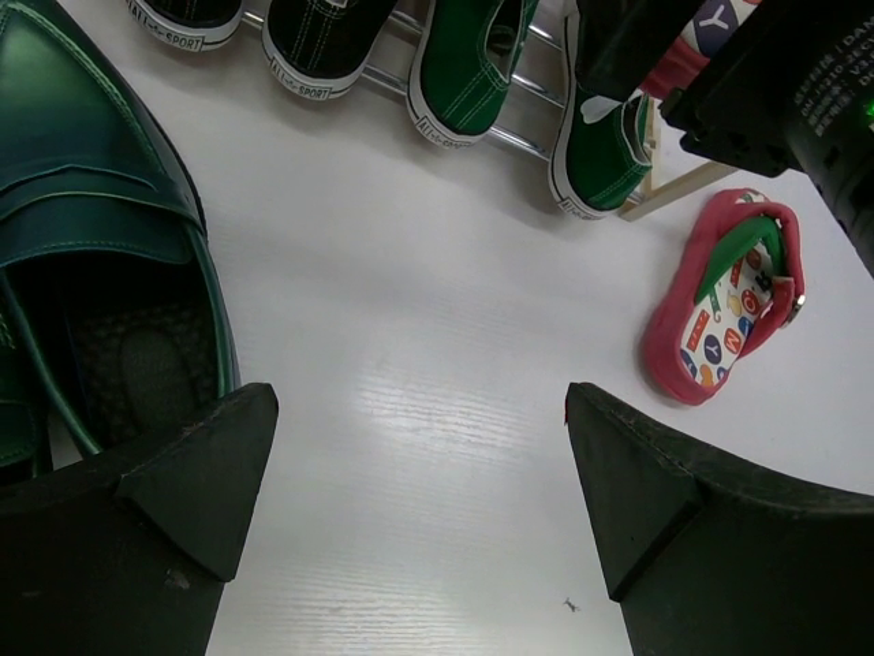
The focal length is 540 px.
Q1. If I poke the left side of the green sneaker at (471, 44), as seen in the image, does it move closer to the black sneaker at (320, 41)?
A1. no

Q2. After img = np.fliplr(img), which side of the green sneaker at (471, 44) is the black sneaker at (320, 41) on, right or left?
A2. right

